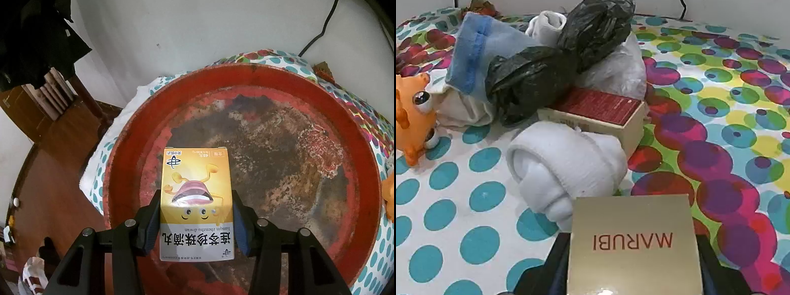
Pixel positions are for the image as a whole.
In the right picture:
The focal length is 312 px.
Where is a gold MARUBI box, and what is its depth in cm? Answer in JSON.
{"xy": [634, 254], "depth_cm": 9.9}
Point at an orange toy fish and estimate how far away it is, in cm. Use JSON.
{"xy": [409, 112], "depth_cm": 17.5}
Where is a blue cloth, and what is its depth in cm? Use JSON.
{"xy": [480, 46], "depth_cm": 17.3}
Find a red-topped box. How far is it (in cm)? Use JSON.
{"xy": [601, 112], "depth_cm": 18.0}
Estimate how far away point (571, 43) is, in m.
0.181
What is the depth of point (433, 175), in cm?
19.0
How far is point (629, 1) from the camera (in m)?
0.223
